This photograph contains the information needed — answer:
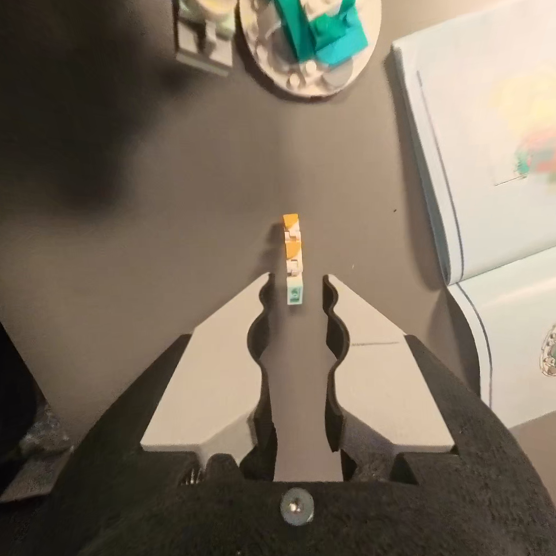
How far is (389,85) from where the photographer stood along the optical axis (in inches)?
5.96

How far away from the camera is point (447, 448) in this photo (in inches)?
2.25

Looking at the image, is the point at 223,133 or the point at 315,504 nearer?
the point at 315,504

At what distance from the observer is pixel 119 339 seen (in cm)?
17.0

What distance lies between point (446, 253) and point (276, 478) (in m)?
0.180

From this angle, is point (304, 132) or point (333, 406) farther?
point (304, 132)

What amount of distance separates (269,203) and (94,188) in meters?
0.086

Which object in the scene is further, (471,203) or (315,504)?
(471,203)

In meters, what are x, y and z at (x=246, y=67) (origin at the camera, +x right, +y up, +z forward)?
(-0.013, 0.098, 0.149)

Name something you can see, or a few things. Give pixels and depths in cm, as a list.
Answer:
- grey desk (139, 218): 15.9 cm

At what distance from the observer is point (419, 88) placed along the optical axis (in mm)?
148

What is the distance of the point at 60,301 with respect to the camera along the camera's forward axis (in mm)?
165

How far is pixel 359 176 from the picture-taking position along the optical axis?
158 millimetres

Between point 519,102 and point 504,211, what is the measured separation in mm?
53

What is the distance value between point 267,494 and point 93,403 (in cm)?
16.9

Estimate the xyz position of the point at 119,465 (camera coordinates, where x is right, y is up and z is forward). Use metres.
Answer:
(-0.032, -0.039, 0.060)

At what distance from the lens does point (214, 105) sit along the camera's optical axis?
0.498 feet

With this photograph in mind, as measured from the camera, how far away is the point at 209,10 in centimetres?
9.2
